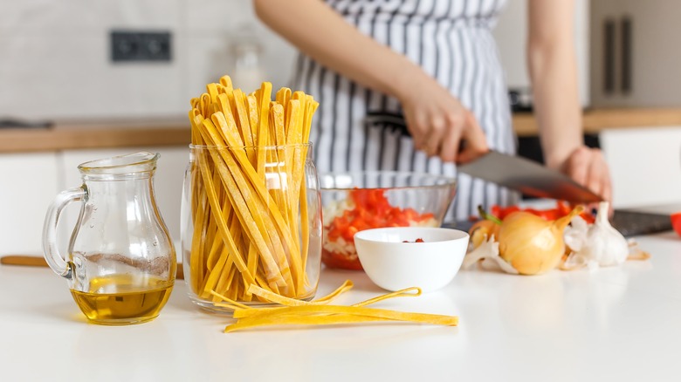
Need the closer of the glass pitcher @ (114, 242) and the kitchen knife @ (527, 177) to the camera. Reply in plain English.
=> Going with the glass pitcher.
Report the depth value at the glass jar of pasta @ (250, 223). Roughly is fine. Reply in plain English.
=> 1.2 m, roughly.
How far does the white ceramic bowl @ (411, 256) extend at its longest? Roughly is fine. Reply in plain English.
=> Roughly 0.1 m.
